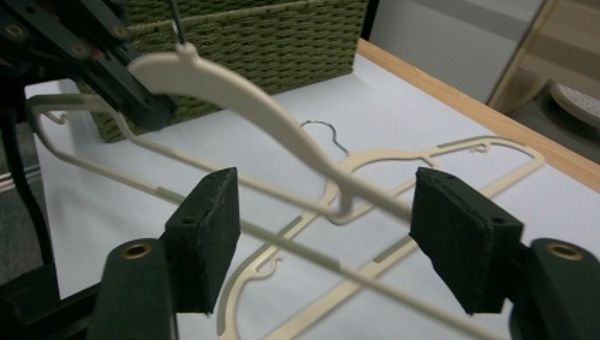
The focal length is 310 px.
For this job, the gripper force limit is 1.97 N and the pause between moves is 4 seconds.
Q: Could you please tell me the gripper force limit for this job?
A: The gripper force limit is 1.97 N.
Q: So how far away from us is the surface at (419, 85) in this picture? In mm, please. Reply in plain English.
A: 528 mm, roughly.
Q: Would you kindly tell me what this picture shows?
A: It shows pale plastic clothes hangers above and on a white surface, with dark robotic gripper parts around them and a green woven container behind.
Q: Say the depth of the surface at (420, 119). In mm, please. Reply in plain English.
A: I'd say 421 mm.
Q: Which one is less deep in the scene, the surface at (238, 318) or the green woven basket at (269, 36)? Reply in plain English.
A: That's the surface at (238, 318).
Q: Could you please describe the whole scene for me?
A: Two cream-coloured clothes hangers are in view over a white surface, one lying flat and the other raised in front of it. A green woven basket stands behind them, with a light wooden edge running along the right side. Dark gripper parts show at the bottom of the view, and another dark mechanism is at the upper left.
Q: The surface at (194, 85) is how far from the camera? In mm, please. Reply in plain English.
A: 148 mm from the camera.
